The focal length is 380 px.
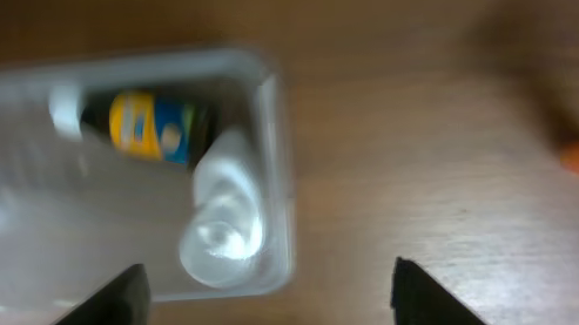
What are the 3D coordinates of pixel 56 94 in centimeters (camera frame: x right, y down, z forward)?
(-16.5, -4.8, 25.5)

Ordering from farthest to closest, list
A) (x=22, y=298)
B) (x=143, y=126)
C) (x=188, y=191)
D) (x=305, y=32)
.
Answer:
1. (x=22, y=298)
2. (x=188, y=191)
3. (x=305, y=32)
4. (x=143, y=126)

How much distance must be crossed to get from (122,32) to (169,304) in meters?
0.23

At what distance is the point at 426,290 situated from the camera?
3.15 inches

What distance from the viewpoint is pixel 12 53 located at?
0.896ft

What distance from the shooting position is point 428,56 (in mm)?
281

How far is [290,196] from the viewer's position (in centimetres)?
30.3

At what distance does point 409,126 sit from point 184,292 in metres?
0.23

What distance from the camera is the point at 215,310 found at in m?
0.33

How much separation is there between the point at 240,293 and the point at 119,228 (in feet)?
0.38

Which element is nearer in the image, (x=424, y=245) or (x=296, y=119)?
(x=296, y=119)

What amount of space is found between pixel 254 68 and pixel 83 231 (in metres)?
0.20

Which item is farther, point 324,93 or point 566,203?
point 566,203

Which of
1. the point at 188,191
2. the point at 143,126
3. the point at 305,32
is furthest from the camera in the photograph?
the point at 188,191

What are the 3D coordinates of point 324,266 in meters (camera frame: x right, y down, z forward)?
(0.028, 0.085, 0.318)

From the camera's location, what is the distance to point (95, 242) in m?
0.31

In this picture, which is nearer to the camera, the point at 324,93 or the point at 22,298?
the point at 324,93

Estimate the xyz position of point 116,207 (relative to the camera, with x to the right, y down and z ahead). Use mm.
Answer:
(-142, 37, 304)

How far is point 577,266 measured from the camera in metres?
0.32

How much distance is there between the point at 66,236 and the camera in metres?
0.31

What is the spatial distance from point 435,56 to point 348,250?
0.531ft

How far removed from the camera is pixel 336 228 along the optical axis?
310 mm

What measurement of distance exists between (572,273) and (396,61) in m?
0.22
